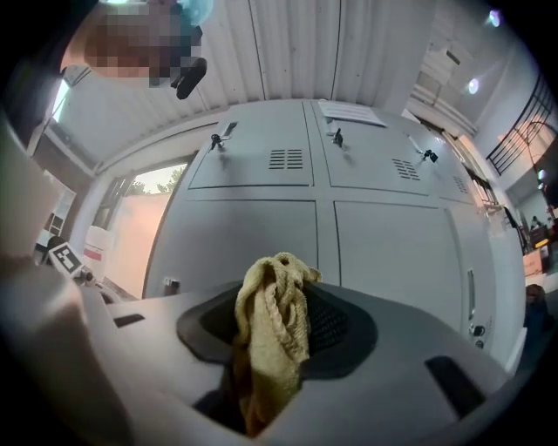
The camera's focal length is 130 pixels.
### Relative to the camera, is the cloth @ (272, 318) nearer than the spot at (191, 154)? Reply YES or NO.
YES.

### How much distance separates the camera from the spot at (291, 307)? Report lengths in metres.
0.07 metres.

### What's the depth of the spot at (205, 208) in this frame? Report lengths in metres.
0.22 metres.

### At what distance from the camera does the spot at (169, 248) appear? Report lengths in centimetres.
19 centimetres.

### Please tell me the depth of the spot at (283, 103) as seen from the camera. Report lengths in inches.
16 inches.

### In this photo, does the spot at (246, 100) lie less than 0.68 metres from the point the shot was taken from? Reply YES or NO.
NO.

